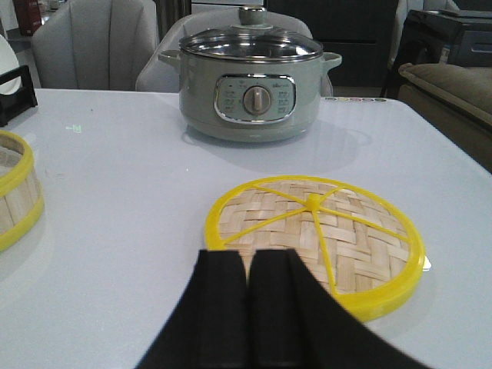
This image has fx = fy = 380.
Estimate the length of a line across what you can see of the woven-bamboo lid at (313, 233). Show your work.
True size ≈ 21.4 cm
Endpoints: (225, 195), (418, 278)
Apparent size = √((418 - 225)² + (278 - 195)²) = 210 px
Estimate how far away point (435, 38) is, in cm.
178.8
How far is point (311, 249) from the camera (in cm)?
33.9
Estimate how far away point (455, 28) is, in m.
1.628
